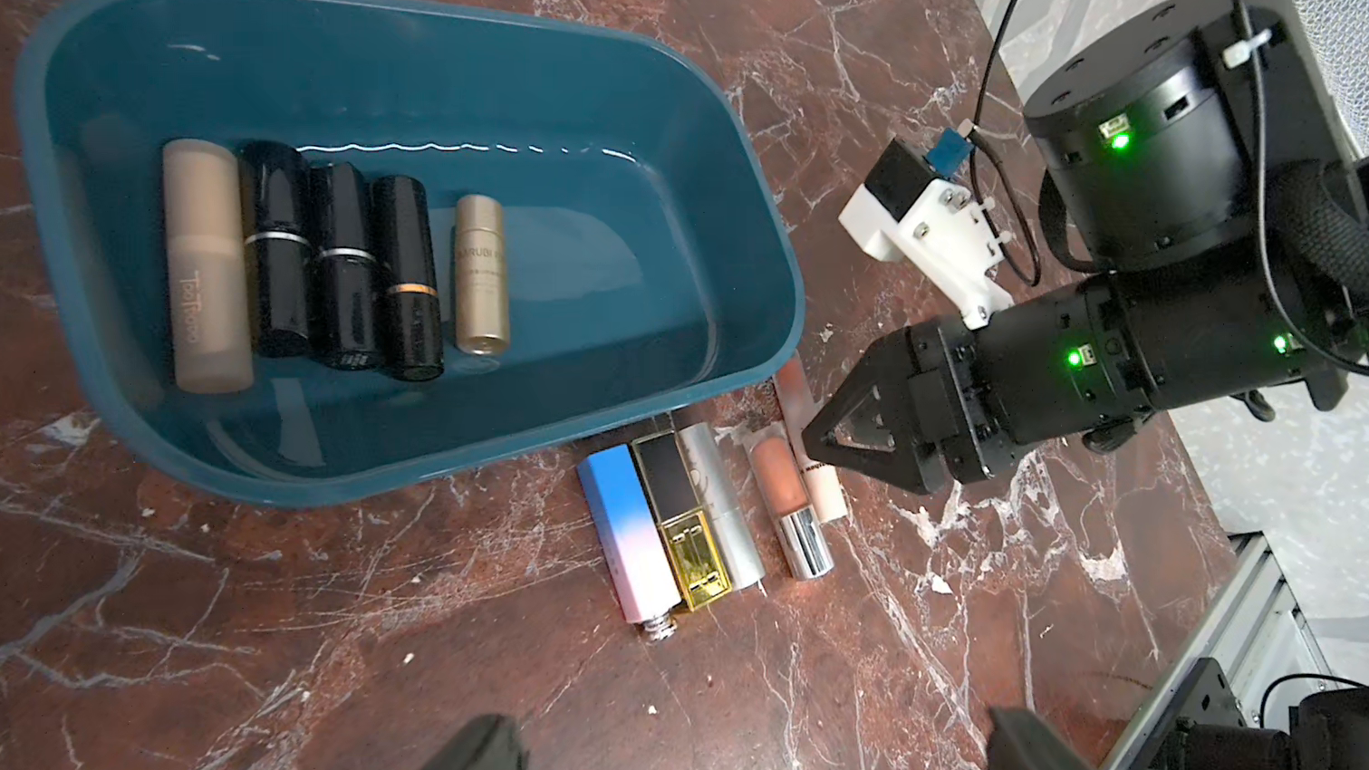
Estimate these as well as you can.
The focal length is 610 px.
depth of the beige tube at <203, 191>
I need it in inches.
8.4 inches
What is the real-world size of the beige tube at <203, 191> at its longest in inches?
3.4 inches
